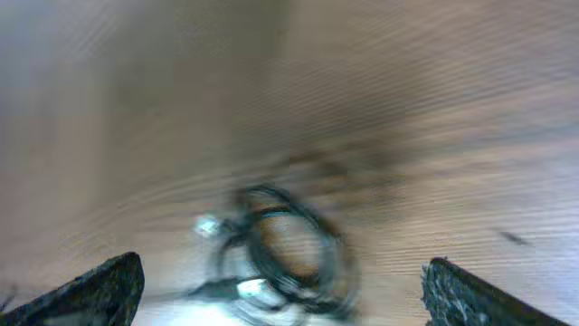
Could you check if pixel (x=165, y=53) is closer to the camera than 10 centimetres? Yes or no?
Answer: no
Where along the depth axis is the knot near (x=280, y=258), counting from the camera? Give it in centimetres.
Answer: 17.7
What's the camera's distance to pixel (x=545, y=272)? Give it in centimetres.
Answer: 11.5
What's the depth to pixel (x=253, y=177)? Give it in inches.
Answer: 7.0
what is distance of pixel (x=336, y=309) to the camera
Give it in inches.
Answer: 6.5
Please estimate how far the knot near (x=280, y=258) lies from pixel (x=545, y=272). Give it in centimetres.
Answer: 12.3
